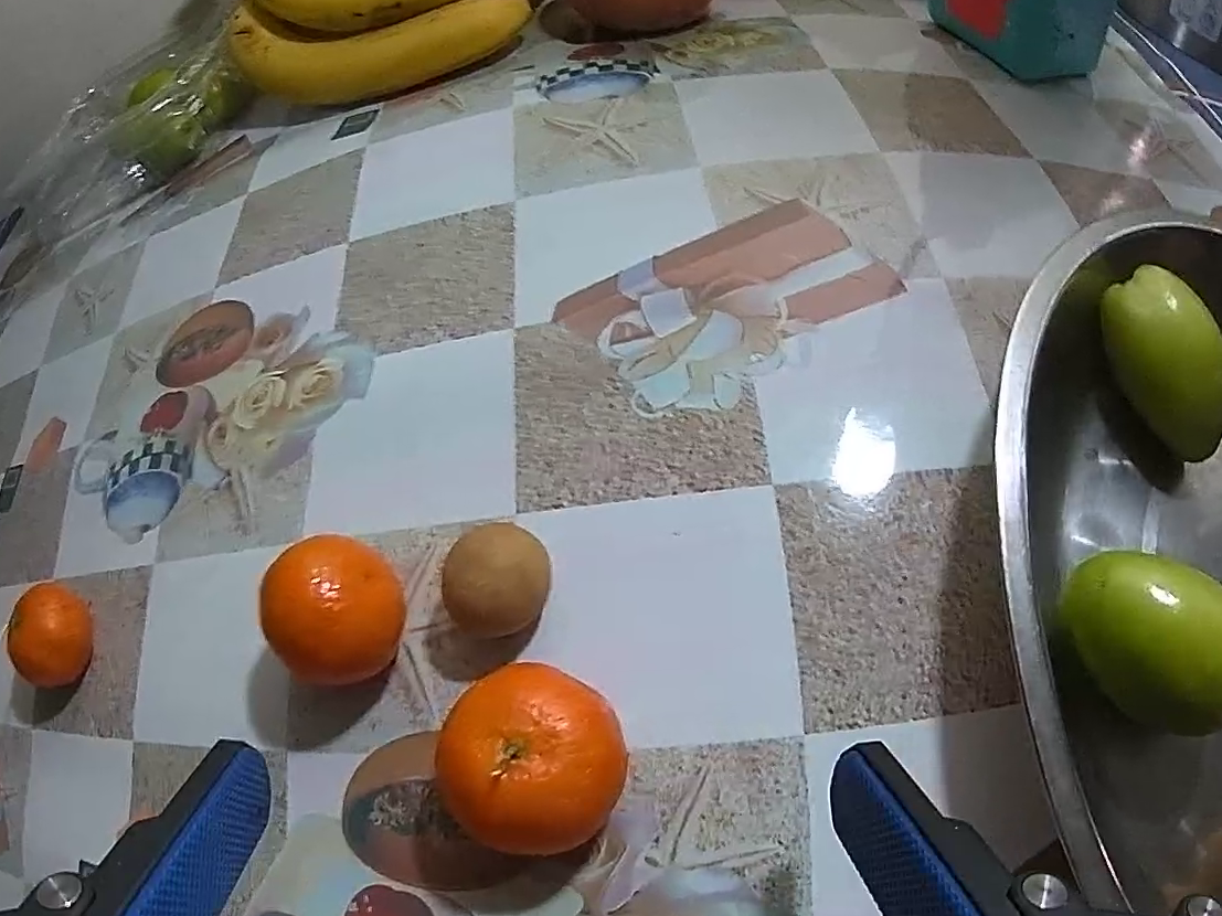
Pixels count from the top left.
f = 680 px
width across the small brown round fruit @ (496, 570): 0.025 meters.
